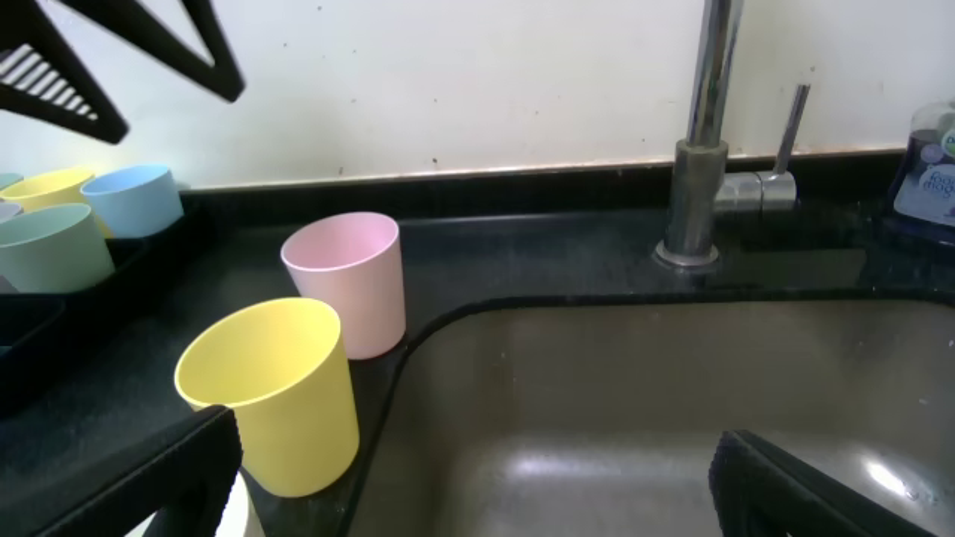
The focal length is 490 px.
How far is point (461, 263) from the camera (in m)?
0.41
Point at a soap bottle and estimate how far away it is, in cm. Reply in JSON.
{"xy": [919, 215], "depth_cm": 37.5}
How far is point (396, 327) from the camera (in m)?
0.32
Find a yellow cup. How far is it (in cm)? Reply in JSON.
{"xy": [263, 366], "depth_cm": 26.1}
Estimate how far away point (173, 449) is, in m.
0.08
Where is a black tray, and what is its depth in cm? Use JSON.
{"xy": [54, 325], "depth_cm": 33.3}
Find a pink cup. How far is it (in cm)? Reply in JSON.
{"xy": [343, 251], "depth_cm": 33.8}
